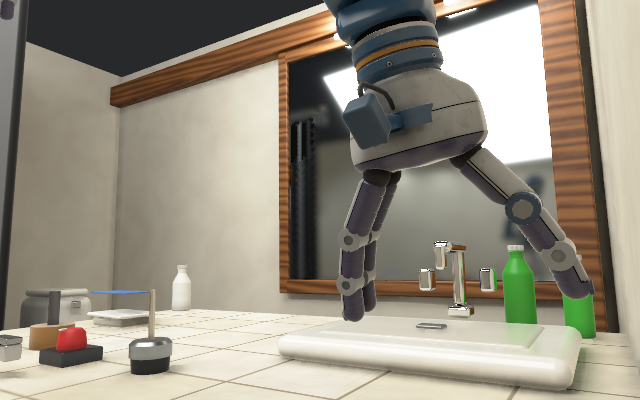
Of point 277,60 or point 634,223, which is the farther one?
point 277,60

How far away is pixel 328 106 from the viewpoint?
266.7 cm

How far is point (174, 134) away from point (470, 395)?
318.6cm

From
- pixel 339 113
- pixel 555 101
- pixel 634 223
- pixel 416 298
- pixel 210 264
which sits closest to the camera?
pixel 634 223

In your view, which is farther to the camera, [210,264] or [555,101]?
[210,264]

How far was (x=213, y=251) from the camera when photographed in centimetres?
310.3

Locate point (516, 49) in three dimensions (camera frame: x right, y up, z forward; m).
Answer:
(0.934, 0.716, 2.134)

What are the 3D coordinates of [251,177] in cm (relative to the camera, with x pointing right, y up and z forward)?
(-45.7, 15.0, 299.2)

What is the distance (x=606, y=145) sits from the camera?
4.008 ft

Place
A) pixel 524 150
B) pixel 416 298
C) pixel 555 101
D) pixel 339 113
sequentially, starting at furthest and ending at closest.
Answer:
pixel 339 113, pixel 416 298, pixel 524 150, pixel 555 101

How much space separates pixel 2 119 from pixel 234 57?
145.8 centimetres

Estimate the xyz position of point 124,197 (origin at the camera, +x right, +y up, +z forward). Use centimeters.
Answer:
(-161.1, 2.1, 369.8)

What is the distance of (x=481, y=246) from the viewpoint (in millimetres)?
2122

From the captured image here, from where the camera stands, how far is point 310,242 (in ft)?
8.632

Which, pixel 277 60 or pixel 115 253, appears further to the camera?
pixel 115 253

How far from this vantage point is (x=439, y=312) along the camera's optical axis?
224.2 centimetres

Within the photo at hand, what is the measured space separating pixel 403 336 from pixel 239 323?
792mm

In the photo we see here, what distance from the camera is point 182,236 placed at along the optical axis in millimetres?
3283

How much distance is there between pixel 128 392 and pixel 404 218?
5.888ft

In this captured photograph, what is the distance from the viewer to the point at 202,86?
3.342 m

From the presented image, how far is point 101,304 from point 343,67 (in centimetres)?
263.7

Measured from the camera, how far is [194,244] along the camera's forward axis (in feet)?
10.526

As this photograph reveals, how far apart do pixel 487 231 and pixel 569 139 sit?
56.0cm
